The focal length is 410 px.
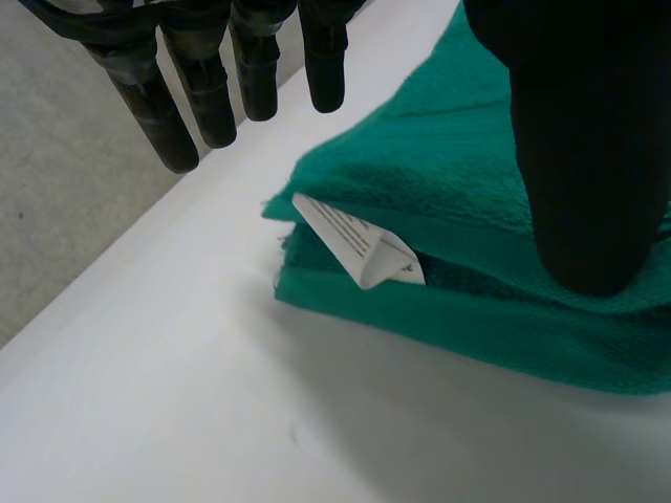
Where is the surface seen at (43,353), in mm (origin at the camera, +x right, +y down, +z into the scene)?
(-314, 106, 437)

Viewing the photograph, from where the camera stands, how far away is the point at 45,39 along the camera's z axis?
19.46 inches

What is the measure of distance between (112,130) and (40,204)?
13.3cm

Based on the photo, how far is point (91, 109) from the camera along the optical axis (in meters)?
0.53

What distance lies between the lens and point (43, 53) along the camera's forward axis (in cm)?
49.5

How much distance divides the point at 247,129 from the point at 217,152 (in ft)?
0.18

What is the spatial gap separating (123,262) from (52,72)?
25.1 cm

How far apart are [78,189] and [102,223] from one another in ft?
0.18

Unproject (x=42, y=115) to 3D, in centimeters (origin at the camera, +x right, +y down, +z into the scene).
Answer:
(-36.5, -17.3, 50.6)

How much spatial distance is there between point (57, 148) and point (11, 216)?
102mm

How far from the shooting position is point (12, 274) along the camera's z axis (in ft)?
1.71

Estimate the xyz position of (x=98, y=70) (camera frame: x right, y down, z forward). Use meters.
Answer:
(-0.310, -0.240, 0.530)

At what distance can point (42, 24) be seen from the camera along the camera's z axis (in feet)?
1.61

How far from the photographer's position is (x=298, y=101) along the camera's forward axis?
0.59 m

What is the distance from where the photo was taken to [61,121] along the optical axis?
0.52m

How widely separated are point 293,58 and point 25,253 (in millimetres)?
484

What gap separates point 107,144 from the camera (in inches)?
21.72

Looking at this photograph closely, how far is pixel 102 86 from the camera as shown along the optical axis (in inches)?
21.07
